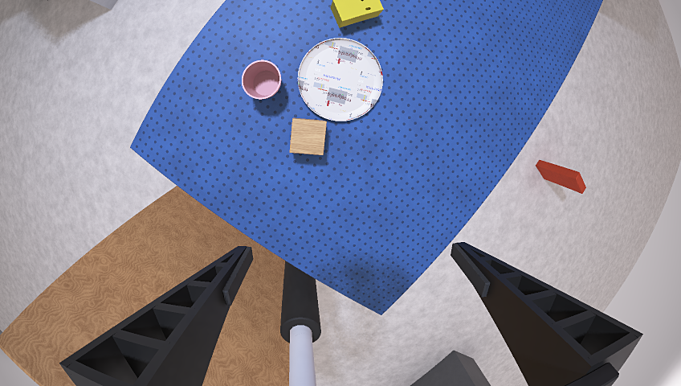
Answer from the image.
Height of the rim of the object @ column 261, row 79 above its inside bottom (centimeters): 5.3
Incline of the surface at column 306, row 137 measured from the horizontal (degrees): 0
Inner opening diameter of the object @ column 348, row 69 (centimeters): 13.8
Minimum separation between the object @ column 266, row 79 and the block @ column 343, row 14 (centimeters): 12.5
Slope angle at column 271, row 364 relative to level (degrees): 90
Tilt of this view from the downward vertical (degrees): 18
